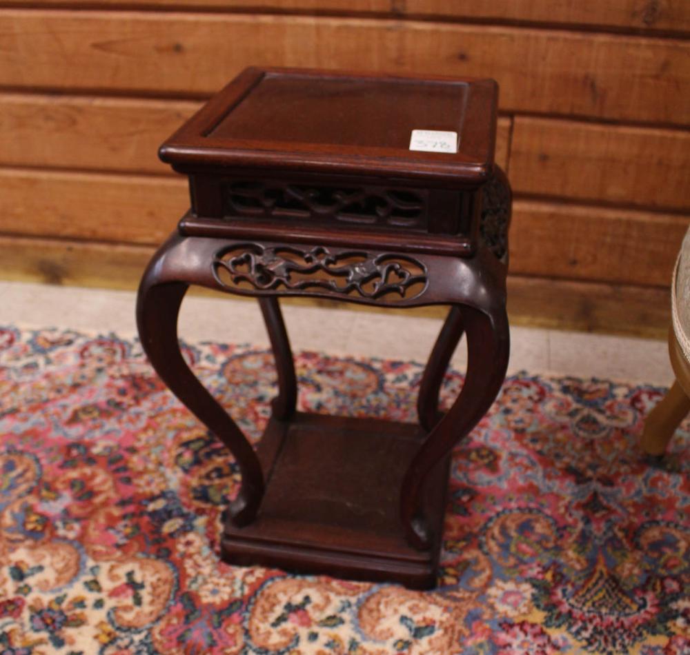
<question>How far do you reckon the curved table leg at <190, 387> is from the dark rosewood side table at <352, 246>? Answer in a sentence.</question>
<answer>The curved table leg at <190, 387> and the dark rosewood side table at <352, 246> are 23.7 cm apart.</answer>
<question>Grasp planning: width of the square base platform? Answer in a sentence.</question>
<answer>The real width of the square base platform is roughly 24.4 cm.</answer>
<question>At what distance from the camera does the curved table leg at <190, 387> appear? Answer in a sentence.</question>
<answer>In this image, the depth of the curved table leg at <190, 387> is roughly 120.7 cm.</answer>
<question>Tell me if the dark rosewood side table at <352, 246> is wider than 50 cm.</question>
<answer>No</answer>
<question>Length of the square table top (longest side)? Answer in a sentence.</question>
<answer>Measured end to end, the square table top is approximately 31.1 cm.</answer>
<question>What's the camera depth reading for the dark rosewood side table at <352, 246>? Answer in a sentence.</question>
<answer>The distance from the camera to the dark rosewood side table at <352, 246> is 109.4 cm.</answer>
